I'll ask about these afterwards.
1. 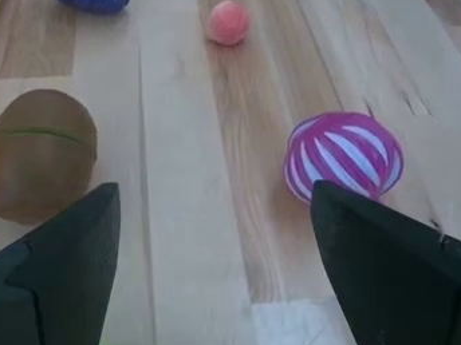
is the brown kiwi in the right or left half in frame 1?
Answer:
left
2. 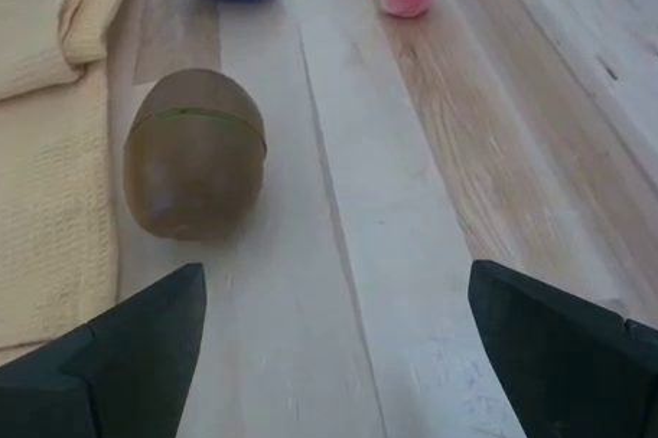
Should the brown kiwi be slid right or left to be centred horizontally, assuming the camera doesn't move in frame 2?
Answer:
right
